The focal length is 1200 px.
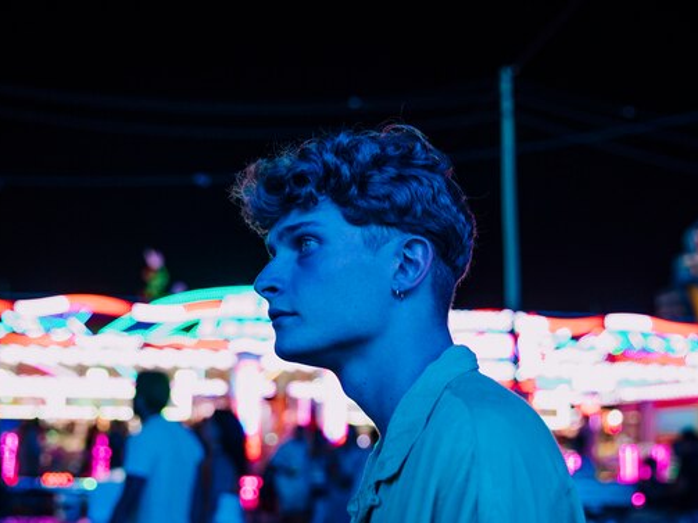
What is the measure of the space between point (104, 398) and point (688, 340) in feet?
46.0

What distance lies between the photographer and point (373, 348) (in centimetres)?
195

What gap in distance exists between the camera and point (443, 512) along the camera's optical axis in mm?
1589

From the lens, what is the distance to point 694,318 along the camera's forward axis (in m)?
49.8

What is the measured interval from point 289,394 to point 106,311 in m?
11.7

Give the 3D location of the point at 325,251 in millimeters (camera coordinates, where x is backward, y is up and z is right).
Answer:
(-1978, 16, -39)

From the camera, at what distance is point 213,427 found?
28.5 ft

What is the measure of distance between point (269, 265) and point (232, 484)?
7049mm

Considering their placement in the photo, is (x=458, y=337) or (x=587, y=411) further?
(x=587, y=411)

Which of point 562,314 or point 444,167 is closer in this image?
point 444,167

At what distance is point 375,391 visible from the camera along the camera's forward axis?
1.97 metres

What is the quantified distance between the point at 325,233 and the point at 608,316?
19953 mm

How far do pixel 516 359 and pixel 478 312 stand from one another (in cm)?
553

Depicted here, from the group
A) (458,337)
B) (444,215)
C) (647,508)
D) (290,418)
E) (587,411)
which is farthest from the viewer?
(587,411)

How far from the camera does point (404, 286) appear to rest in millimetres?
1944

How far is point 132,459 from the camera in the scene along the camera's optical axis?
631cm

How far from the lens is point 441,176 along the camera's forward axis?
6.71ft

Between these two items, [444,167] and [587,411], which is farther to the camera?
[587,411]

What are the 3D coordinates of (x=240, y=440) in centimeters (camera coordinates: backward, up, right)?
(-936, -140, -85)

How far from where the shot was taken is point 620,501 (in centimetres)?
933

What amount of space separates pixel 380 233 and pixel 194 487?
16.3ft

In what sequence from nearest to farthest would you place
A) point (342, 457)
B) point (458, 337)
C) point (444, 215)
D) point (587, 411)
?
1. point (444, 215)
2. point (342, 457)
3. point (458, 337)
4. point (587, 411)

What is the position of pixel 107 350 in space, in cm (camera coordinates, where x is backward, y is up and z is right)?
(-2491, -185, -503)
